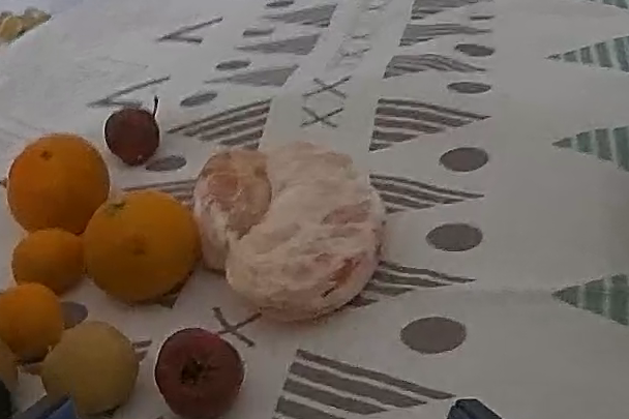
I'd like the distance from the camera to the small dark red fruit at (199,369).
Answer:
~20.6 centimeters
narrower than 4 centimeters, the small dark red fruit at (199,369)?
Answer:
yes
